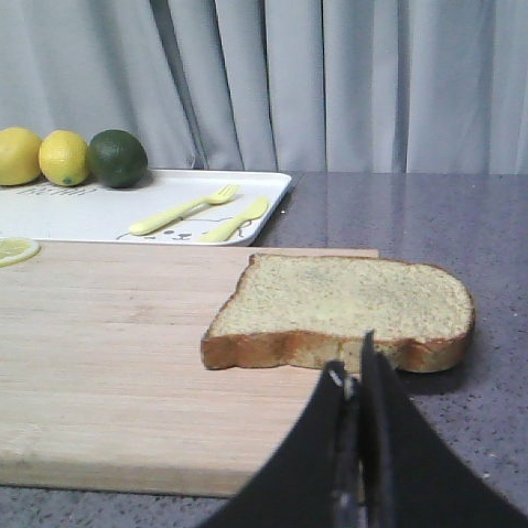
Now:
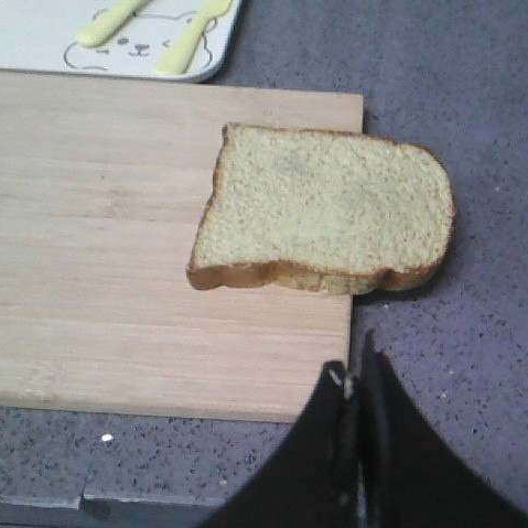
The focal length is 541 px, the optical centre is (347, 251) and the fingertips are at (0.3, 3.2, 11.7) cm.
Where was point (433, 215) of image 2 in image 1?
[451, 306]
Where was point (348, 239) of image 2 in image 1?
[367, 318]
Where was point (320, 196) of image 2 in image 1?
[338, 292]
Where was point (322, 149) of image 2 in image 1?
[341, 266]
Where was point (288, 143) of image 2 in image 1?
[309, 263]
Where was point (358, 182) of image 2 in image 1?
[376, 284]
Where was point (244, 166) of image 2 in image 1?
[267, 277]
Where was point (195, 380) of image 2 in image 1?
[195, 441]
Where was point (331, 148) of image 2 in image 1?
[349, 266]
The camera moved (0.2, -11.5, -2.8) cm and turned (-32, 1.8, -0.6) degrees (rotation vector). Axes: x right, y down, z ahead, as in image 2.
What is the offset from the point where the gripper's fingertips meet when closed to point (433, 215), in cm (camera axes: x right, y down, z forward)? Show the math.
In image 1: (451, 306)
Lens distortion: small
With the camera's turn undone = (451, 306) rotated by (32, -1.8, 0.6) degrees = (444, -13)
Disparity in y = -13 - 215 = -228 px
Pixels from centre = -13 - 251 = -264 px
Depth = (focal length * move down - pixels from centre * move ahead) / disparity = (541 * (-11.5) - (-264) * (-2.8)) / (-228) = (-6221.5 - 739.2) / (-228) = -6960.7 / (-228) = 30.5 cm
Right of the camera = (x - centre x) * depth / focal length = (433 - 347) * 30.5 / 541 = 4.8 cm
Down from the camera = (y - centre y) * depth / focal length = (215 - 251) * 30.5 / 541 = -2.0 cm
Offset = (right, down, depth) - fingertips = (4.8, -2.0, 30.5) - (0.3, 3.2, 11.7) = (4.5, -5.2, 18.8) cm
Between the fingers? no
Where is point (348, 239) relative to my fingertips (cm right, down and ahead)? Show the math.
In image 1: (367, 318)
Lens distortion: small
With the camera's turn undone = (367, 318) rotated by (32, -1.8, 0.6) degrees = (352, 0)
Disparity in y = 0 - 239 = -239 px
Pixels from centre = 0 - 251 = -251 px
Depth = (focal length * move down - pixels from centre * move ahead) / disparity = (541 * (-11.5) - (-251) * (-2.8)) / (-239) = (-6221.5 - 702.8) / (-239) = -6924.3 / (-239) = 29.0 cm
Right of the camera = (x - centre x) * depth / focal length = (348 - 347) * 29.0 / 541 = 0.1 cm
Down from the camera = (y - centre y) * depth / focal length = (239 - 251) * 29.0 / 541 = -0.6 cm
Offset = (right, down, depth) - fingertips = (0.1, -0.6, 29.0) - (0.3, 3.2, 11.7) = (-0.2, -3.8, 17.3) cm
Between the fingers? no
